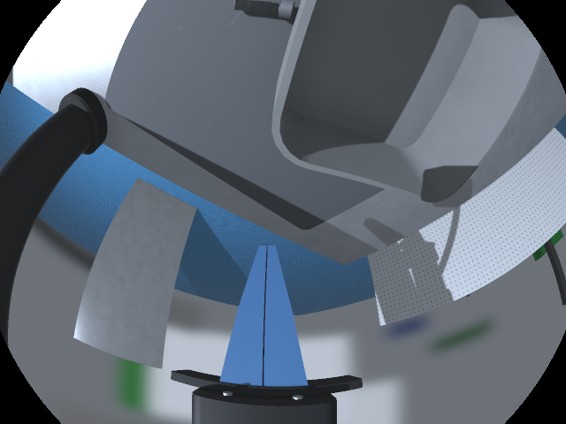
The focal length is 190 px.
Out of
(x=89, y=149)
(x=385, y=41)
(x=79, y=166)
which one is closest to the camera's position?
(x=385, y=41)

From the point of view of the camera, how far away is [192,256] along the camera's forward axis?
2083 millimetres

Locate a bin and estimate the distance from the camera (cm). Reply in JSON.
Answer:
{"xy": [401, 90], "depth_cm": 12.6}

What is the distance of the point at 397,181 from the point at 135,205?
1.403 meters

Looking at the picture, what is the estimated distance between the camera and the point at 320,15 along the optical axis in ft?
0.279

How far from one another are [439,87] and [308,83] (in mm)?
136

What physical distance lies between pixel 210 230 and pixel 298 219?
150.6cm

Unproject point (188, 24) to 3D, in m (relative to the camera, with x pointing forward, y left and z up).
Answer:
(0.085, 0.075, 0.150)

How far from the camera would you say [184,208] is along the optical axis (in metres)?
1.300

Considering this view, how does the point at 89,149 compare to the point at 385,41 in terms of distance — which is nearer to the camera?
the point at 385,41

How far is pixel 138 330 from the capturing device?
0.685m

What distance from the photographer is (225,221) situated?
1.517 m

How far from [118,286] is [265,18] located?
48.94 inches

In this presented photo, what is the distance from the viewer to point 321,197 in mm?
245

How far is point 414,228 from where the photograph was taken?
1.006 ft

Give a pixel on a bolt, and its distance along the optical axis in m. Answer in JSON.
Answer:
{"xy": [266, 6], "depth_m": 0.076}

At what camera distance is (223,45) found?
106mm

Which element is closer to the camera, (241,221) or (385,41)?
(385,41)

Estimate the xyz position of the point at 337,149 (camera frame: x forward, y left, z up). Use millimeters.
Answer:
(128, -39, 45)
